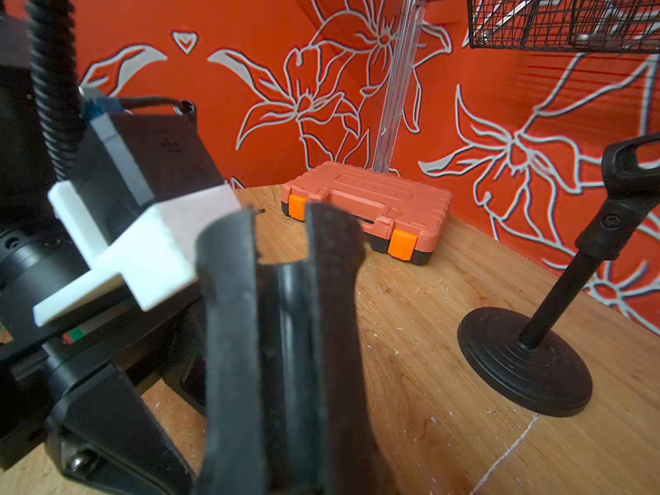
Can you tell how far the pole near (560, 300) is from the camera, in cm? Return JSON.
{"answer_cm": 27.8}

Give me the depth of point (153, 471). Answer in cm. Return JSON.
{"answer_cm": 9.4}

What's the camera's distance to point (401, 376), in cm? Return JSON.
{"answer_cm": 28.7}

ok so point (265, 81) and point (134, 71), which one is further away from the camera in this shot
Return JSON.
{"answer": "point (265, 81)"}

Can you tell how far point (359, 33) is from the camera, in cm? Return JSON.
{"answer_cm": 61.5}

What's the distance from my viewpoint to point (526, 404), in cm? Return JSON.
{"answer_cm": 28.0}

